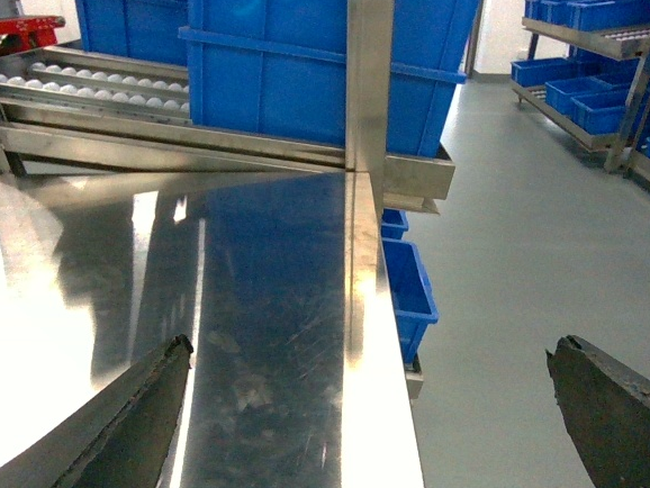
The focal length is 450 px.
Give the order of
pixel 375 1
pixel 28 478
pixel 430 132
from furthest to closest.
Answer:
1. pixel 430 132
2. pixel 375 1
3. pixel 28 478

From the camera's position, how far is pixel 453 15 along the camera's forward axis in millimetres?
694

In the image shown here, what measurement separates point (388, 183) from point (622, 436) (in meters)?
0.753

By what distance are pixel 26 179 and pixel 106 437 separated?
2.615 feet

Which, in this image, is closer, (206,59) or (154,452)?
(154,452)

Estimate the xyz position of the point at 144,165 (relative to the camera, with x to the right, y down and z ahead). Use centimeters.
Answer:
(-30.2, -13.1, 75.6)

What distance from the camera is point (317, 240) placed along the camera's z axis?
562 mm

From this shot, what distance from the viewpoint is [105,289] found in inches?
18.19

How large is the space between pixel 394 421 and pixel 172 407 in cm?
26.2

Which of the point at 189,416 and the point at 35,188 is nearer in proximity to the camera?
the point at 189,416

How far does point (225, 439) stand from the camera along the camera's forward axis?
310 millimetres

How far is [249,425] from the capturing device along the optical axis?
320mm

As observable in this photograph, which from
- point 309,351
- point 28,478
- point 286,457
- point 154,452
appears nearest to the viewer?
point 28,478

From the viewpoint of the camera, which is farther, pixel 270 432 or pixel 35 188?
pixel 35 188

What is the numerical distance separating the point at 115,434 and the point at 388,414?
284 mm

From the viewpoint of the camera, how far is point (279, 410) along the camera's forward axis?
33.1 centimetres

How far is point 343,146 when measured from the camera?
79.5 centimetres

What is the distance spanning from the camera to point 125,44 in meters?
1.172

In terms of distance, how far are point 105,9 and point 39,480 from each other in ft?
4.371

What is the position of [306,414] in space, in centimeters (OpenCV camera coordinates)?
(-1.3, 12.5, 32.8)

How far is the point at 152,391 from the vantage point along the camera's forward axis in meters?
0.086

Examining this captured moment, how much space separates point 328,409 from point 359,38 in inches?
20.27

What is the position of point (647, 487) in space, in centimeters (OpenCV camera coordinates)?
(5.2, 4.0, 7.3)
